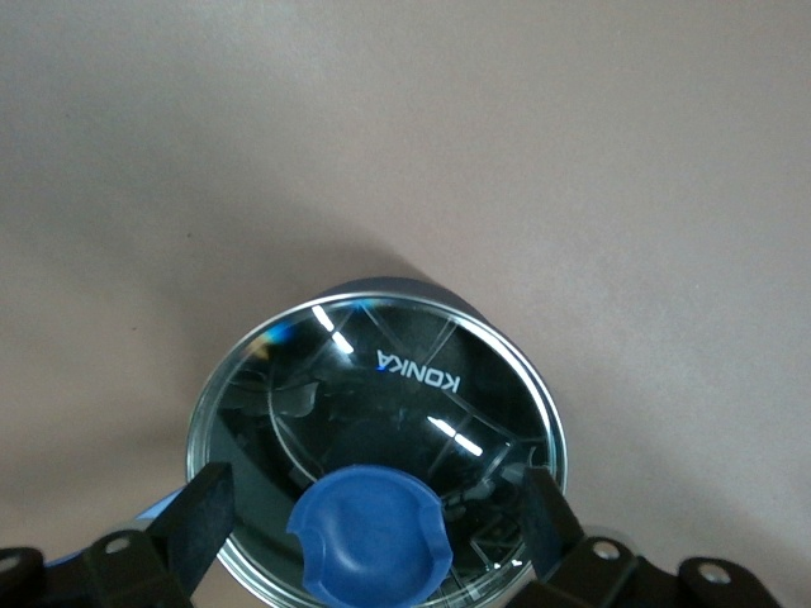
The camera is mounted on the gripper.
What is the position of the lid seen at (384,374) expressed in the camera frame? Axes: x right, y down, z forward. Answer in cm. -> (-1.3, 3.3, 24.7)
